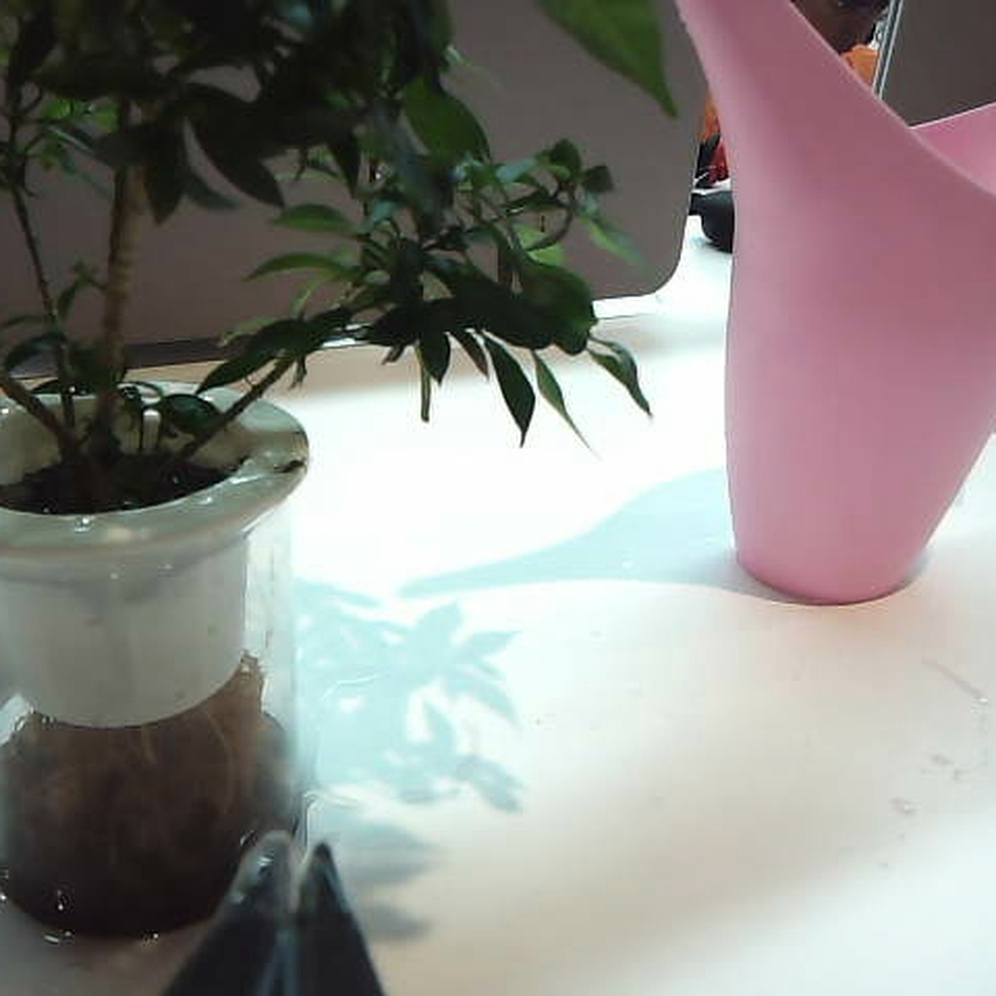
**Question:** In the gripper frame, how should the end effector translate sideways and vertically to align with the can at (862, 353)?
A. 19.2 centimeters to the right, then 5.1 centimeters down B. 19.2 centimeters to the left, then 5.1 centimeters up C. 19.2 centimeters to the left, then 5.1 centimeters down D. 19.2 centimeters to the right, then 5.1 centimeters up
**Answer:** A

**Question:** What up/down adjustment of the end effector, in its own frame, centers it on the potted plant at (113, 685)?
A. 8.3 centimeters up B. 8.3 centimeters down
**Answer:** B

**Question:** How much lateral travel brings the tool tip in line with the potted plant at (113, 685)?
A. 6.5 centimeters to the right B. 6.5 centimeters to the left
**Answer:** B

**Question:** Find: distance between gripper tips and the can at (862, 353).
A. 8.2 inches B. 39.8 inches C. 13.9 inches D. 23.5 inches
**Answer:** C

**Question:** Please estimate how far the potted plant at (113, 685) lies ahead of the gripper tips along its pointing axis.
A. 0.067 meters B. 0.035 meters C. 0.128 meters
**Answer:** C

